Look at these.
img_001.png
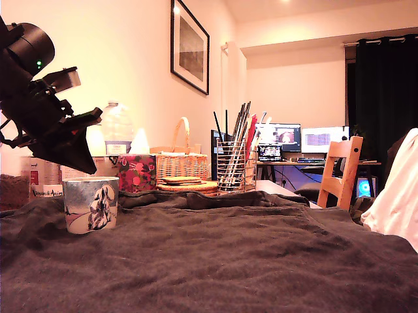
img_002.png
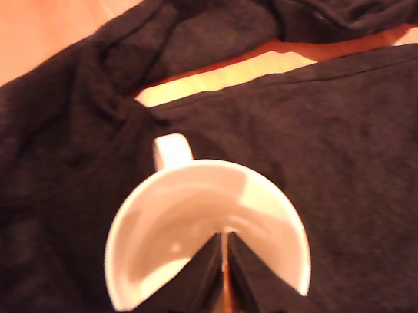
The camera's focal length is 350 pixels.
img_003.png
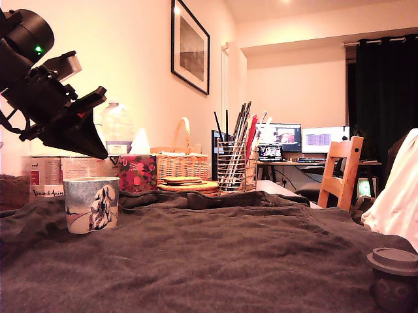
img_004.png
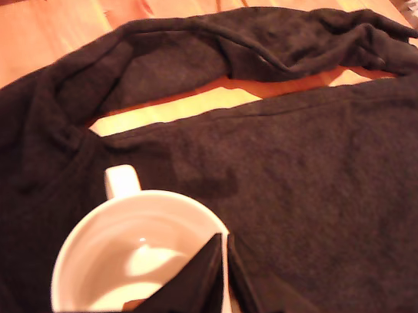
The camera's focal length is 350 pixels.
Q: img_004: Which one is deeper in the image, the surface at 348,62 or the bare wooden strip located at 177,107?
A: surface at 348,62
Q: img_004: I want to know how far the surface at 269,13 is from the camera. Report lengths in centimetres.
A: 36.9
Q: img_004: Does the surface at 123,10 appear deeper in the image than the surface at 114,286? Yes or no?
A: Yes.
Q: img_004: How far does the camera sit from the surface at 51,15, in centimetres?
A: 31.1
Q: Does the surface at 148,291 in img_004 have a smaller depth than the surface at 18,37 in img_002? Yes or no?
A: Yes.
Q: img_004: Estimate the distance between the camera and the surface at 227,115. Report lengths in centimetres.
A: 29.5
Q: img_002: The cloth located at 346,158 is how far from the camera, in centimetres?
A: 25.3
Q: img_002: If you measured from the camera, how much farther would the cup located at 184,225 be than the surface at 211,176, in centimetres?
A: 3.2
